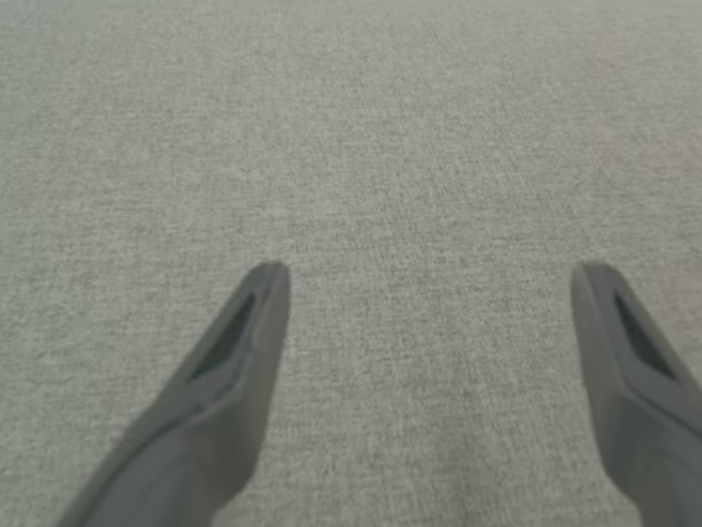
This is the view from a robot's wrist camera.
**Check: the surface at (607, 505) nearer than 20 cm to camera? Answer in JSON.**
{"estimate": true}

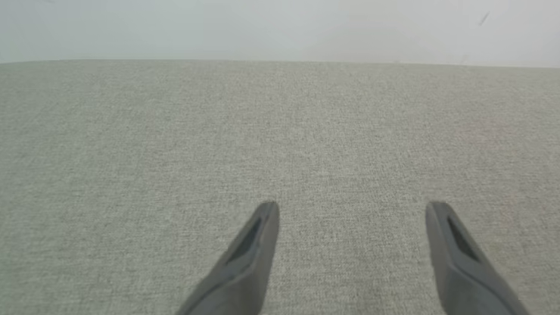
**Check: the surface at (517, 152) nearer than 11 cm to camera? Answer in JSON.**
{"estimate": false}

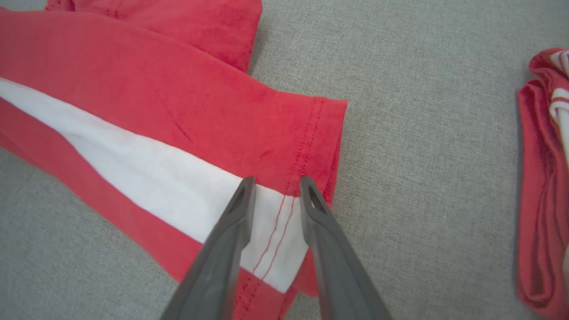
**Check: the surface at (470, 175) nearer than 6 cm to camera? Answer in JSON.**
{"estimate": false}

